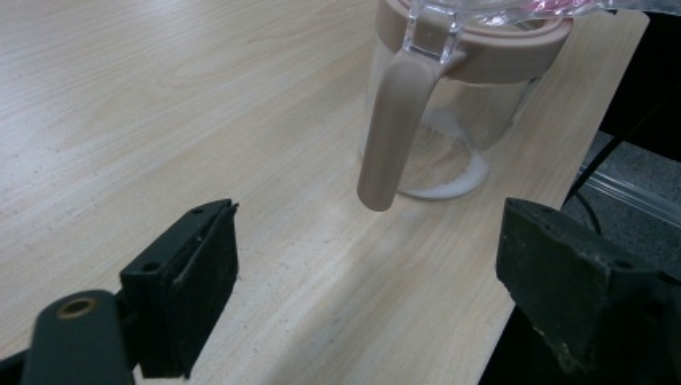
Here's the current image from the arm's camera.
Camera distance of the pink latch @ 392,137 in m? Just the number.
0.127
Camera distance of the jar @ 448,103 in m? Just the number.
0.144
Camera distance of the spot at 57,249 in m? Just the number.
0.157
Camera distance of the spot at 402,287 in m? Just the number.
0.160
Camera distance of the spot at 227,135 in m? Just the number.
0.214
Camera distance of the spot at 591,105 in m? Just the number.
0.268
depth from camera for the spot at 251,246
Use m. Just the number.
0.167
the spot at 473,244 or the spot at 509,336 nearer to camera
spot at 509,336
